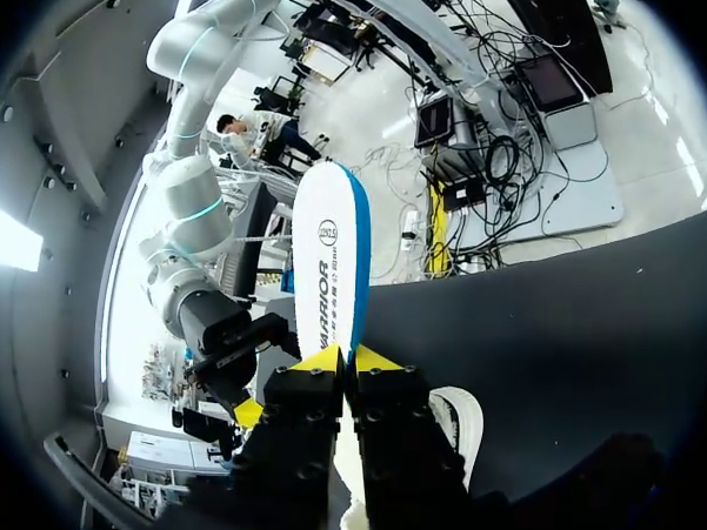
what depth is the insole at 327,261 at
12.0 cm
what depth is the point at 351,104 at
252.9 cm
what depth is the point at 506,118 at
74.9 cm
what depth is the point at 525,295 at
19.2 cm
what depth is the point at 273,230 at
220.4 cm
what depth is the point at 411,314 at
29.8 cm
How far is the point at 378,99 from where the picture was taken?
206.8 cm
